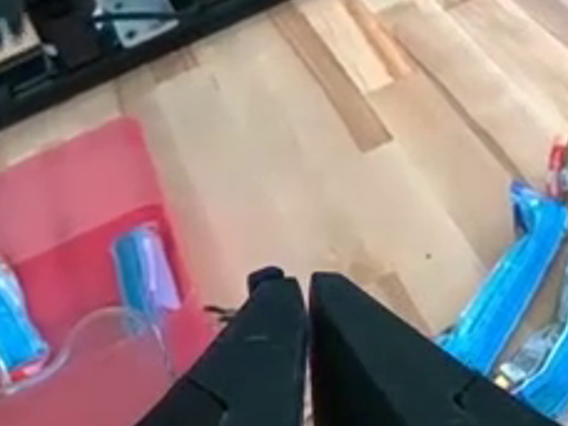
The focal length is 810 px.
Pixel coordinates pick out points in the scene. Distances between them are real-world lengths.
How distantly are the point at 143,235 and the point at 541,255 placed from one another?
22.9 centimetres

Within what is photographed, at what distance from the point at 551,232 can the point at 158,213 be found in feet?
0.82

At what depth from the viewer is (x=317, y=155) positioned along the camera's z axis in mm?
535

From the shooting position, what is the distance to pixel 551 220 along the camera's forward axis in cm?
42.8

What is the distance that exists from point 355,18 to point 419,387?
57.7 cm

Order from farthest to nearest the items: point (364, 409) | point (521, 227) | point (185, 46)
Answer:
1. point (185, 46)
2. point (521, 227)
3. point (364, 409)

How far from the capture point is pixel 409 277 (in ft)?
1.48

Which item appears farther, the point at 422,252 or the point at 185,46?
the point at 185,46

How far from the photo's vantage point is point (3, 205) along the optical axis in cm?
52.5

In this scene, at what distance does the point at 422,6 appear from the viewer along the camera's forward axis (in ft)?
2.01

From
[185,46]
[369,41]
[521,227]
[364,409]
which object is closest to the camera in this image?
[364,409]

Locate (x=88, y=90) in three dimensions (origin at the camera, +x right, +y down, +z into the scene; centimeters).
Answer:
(-16.2, -10.1, 66.1)

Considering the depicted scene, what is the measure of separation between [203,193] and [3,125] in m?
0.22

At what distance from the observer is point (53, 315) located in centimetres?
50.1

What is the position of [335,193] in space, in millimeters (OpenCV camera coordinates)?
(31, -13, 508)

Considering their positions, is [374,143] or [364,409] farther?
[374,143]

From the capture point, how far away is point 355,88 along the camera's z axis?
57.1 centimetres

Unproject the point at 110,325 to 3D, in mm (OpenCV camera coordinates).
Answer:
(-103, 66, 480)

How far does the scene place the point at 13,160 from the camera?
62.5 centimetres

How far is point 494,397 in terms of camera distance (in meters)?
0.07

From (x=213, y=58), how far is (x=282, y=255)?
0.22 meters

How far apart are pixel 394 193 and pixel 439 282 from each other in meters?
0.07
